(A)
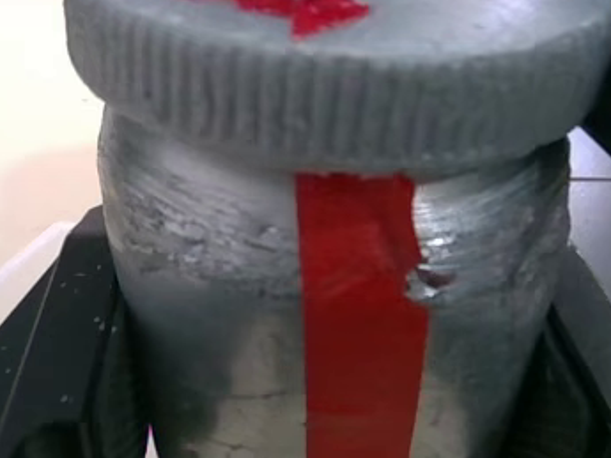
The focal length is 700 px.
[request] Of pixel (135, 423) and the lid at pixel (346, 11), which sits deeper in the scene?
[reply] Pixel (135, 423)
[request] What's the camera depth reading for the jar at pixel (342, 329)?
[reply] 6.0cm
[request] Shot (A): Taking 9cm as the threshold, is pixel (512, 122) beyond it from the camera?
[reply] No
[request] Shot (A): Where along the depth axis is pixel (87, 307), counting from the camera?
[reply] 6.7cm
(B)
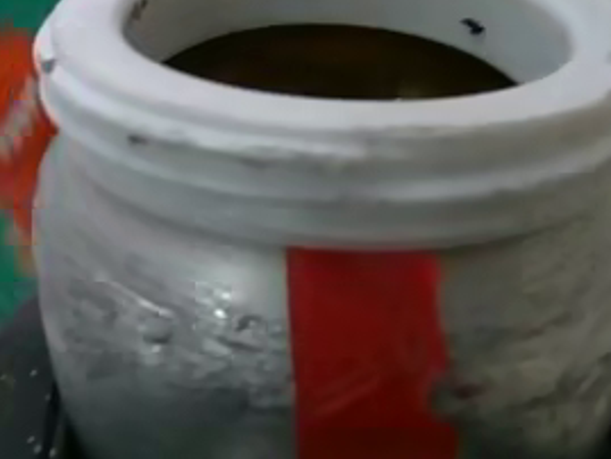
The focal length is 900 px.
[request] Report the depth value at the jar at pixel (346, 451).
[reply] 5.7cm
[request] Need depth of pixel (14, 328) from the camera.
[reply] 7.4cm
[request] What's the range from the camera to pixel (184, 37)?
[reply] 7.1cm
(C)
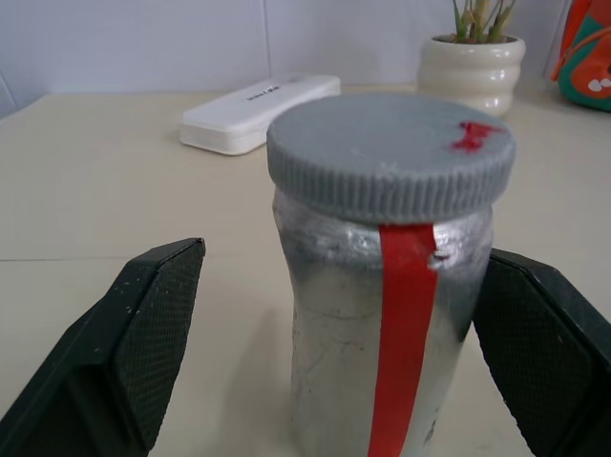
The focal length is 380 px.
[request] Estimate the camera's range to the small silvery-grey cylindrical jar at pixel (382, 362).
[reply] 7.4cm
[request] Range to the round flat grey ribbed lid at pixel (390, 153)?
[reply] 6.1cm
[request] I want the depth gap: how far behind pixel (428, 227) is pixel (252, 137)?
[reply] 27.9cm
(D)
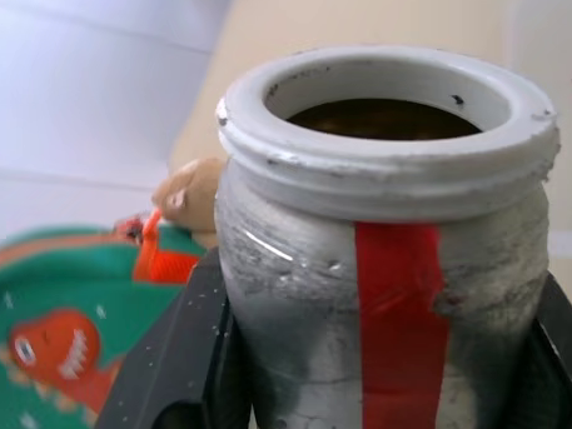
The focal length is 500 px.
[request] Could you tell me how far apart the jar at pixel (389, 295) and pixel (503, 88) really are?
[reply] 3.2cm
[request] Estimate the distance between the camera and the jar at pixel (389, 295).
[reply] 5.5cm
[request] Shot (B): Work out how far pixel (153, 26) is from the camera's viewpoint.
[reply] 6.8cm
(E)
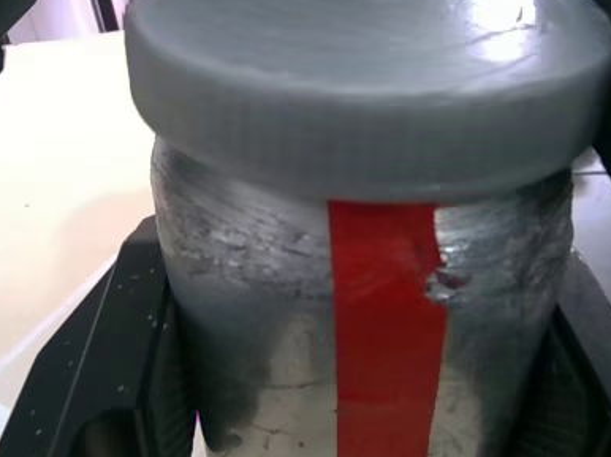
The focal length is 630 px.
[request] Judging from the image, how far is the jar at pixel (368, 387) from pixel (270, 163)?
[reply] 2.5cm
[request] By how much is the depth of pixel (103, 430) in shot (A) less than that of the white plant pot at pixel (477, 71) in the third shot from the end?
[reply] 31.0cm
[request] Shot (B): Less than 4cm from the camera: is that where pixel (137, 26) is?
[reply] No
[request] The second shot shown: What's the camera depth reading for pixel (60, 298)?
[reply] 6.2cm
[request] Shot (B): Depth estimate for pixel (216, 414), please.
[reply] 5.7cm
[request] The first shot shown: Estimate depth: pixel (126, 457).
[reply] 7.1cm
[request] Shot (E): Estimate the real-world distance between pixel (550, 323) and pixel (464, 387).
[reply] 1.3cm
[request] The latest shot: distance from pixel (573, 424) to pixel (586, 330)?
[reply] 1.0cm
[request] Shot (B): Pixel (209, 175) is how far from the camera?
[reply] 5.3cm
